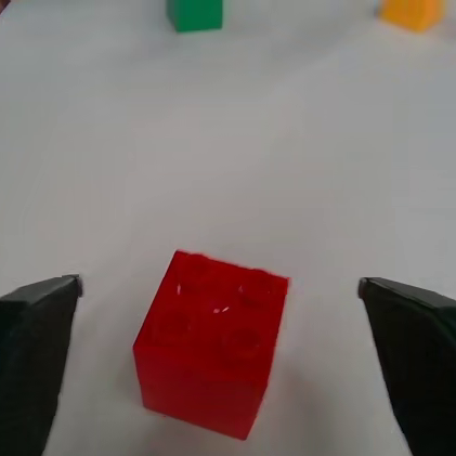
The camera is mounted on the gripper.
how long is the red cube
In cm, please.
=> 4.7
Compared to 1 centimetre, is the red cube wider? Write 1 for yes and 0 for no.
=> 1
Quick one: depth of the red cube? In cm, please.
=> 10.0
